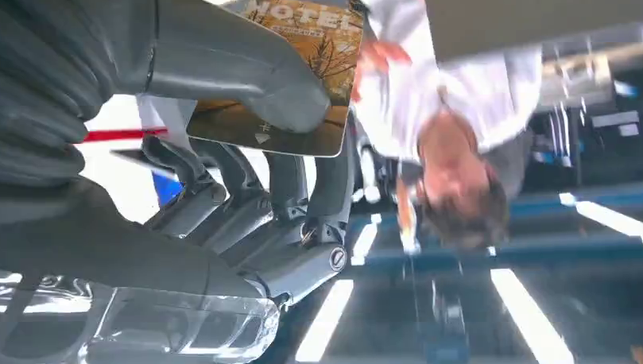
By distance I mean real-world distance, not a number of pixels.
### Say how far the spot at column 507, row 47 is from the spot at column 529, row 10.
3.1 centimetres

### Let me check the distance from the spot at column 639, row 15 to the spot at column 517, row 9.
6.9 centimetres

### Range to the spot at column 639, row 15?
21.5 centimetres

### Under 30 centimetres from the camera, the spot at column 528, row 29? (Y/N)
Y

